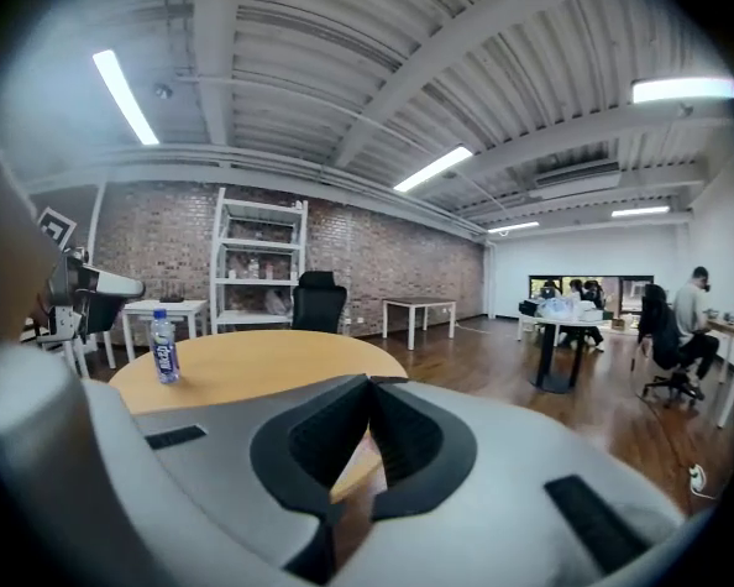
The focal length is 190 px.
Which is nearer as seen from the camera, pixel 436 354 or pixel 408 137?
pixel 408 137

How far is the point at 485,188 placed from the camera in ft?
9.246

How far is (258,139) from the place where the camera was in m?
1.772

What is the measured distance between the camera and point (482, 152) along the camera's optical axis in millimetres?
1887

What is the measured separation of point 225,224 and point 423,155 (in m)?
2.770

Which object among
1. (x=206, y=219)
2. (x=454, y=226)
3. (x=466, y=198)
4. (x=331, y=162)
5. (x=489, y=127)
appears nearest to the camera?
(x=489, y=127)

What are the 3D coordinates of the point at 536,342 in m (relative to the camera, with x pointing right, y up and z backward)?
(2.958, -0.904, -2.558)

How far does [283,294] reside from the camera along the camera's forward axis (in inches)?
80.93

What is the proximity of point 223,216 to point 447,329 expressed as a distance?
4262 millimetres

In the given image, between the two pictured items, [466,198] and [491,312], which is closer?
[466,198]

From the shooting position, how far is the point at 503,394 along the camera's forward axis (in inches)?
53.53

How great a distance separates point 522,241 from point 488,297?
5.927 ft

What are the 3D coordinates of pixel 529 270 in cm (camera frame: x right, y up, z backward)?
(414.3, 54.9, -385.1)

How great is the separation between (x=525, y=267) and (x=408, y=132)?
438.7 cm

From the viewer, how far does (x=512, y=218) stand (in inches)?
151.69

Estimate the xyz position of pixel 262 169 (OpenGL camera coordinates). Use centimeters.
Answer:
(-146.4, 170.6, -209.4)

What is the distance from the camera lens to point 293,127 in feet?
5.473

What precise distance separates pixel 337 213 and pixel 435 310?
282.7 cm

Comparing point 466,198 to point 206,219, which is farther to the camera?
point 466,198

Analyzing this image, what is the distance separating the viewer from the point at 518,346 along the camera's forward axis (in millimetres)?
2500

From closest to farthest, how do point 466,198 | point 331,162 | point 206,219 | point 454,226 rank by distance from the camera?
point 206,219
point 331,162
point 466,198
point 454,226

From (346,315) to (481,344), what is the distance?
7.363ft

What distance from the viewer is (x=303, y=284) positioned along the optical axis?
1.516 metres
